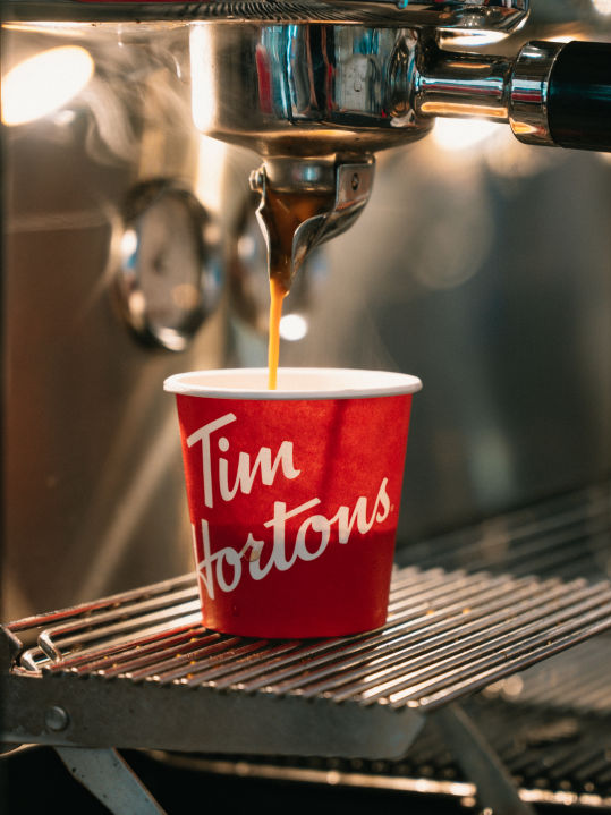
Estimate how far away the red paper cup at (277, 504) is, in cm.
71.7
